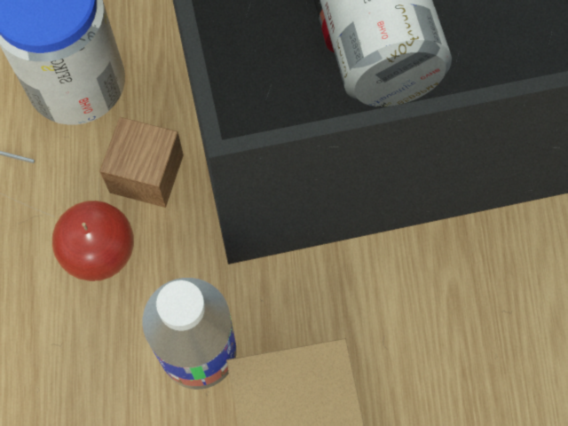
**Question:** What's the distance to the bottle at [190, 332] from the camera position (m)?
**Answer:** Depth: 0.640 metres.

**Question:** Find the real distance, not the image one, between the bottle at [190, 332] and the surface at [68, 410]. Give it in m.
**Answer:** Around 0.168 metres.

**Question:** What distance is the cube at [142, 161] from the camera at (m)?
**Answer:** Estimated at 0.767 metres.

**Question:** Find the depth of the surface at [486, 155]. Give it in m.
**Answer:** About 0.685 metres.

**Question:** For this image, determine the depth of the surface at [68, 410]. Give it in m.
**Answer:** Around 0.750 metres.

